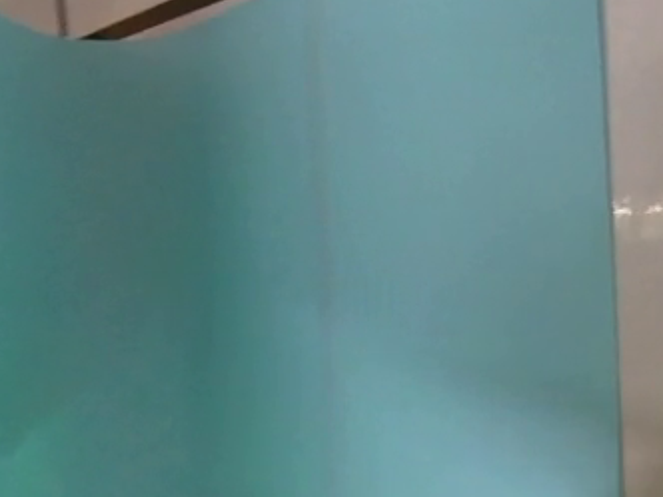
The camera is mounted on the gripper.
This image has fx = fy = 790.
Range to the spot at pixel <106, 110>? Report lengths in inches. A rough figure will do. Maybe 7 in.
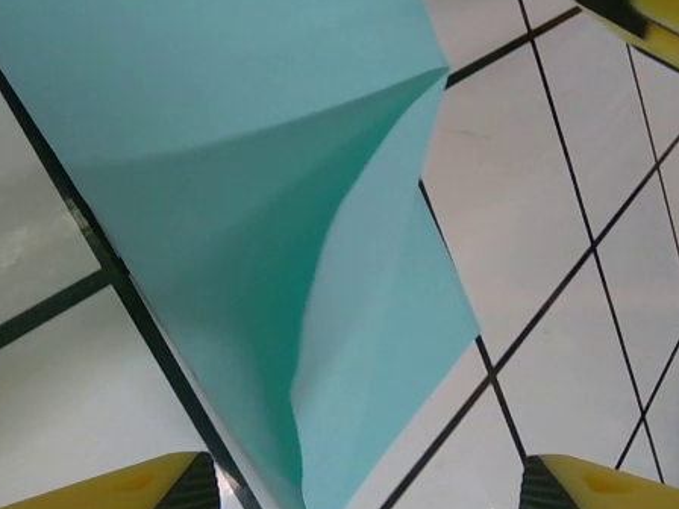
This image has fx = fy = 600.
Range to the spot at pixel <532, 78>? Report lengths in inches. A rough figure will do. Maybe 10 in.
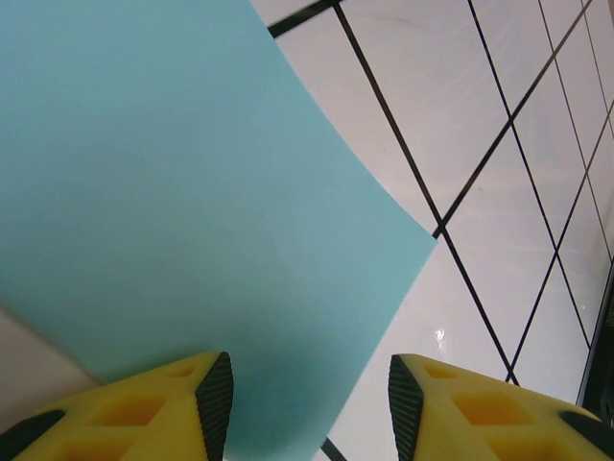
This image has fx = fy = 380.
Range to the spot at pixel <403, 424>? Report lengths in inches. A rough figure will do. Maybe 3 in.
